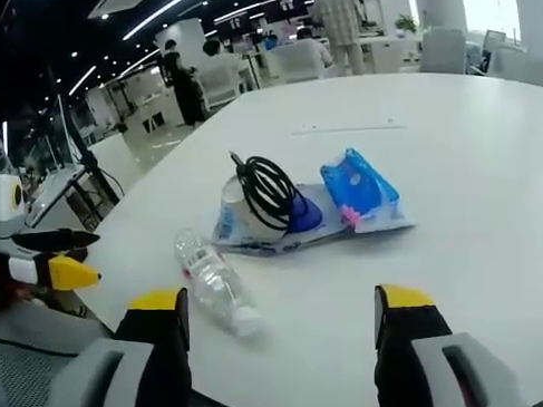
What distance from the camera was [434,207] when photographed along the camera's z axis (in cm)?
27.7

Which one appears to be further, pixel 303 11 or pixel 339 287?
pixel 303 11

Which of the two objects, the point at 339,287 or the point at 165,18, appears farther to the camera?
the point at 165,18

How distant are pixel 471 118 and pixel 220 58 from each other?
295.4 centimetres

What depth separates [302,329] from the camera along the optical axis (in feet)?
0.720

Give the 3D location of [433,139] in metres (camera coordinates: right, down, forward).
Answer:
(0.338, -0.129, 0.396)

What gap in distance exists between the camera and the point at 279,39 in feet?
8.765

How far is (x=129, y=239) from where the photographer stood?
0.436 metres

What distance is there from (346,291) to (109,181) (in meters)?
2.032

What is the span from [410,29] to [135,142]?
5.436 m

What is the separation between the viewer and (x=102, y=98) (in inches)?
166.54

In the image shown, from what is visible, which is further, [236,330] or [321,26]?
[321,26]

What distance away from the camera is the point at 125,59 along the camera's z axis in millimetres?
4258

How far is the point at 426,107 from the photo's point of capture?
20.31 inches

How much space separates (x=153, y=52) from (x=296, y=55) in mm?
4647

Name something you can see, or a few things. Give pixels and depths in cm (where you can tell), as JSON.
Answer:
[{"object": "blue packet", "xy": [359, 191], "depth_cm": 29.4}, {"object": "white cup", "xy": [244, 211], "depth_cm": 28.9}, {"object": "round white table", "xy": [498, 172]}, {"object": "black cable", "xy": [267, 189]}, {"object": "clear plastic bottle", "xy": [214, 281]}, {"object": "mesh chair", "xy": [19, 372]}]

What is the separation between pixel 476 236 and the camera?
215mm

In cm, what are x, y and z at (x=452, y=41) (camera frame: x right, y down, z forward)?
(148.2, -130.9, 115.0)
